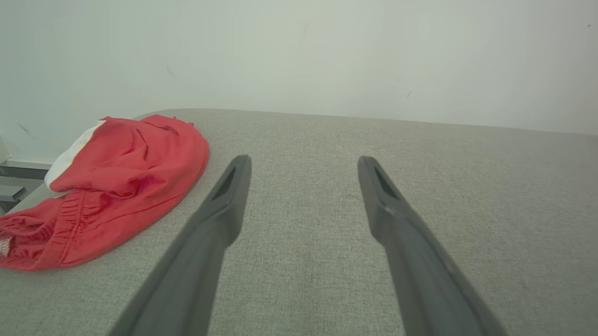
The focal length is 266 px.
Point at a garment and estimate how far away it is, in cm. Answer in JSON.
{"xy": [112, 188], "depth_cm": 23.2}
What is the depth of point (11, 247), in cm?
21.4
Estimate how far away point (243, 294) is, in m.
0.199
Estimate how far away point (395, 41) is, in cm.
59.5
